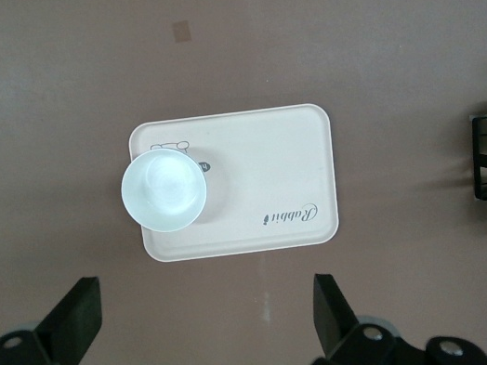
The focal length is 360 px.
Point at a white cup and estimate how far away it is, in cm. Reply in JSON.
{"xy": [164, 183], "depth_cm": 54.0}
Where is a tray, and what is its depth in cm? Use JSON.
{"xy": [267, 162], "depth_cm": 55.5}
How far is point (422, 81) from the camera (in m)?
0.55
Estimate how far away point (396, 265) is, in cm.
57.7
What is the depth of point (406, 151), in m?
0.56
